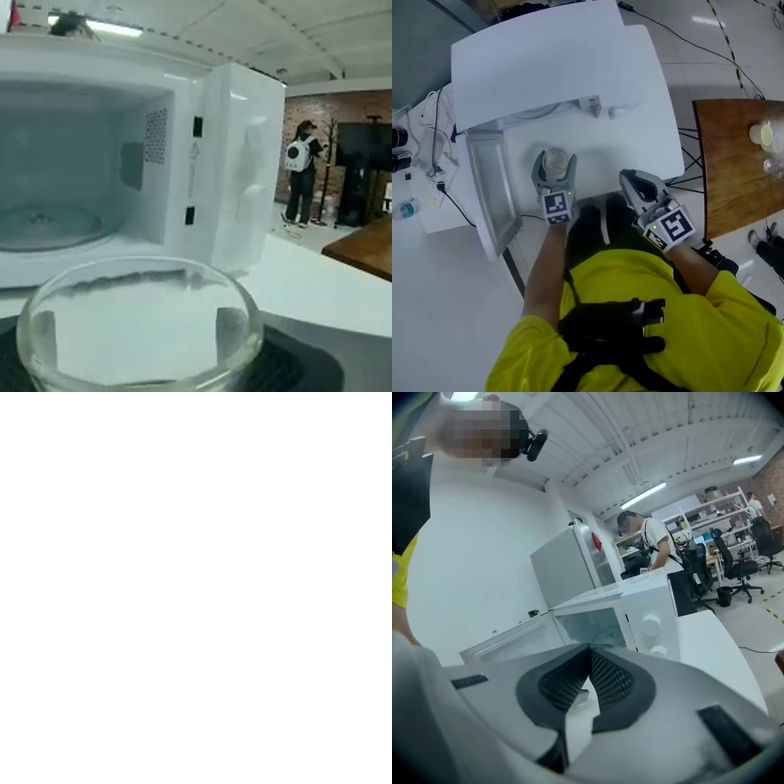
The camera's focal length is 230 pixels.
Can you measure the spot at 285,195 to the spot at 232,272 in centimeters? Round it. Say it as you would aloud. Answer: five hundred nineteen centimetres
Can you measure the spot at 142,172 to the open microwave @ 35,166 in centimeters? Round it. Say it as you would aloud. Answer: twenty-two centimetres
Can you measure the spot at 91,174 to the spot at 3,153 in centimeters? Round it. Say it as you would aloud. Answer: seventeen centimetres
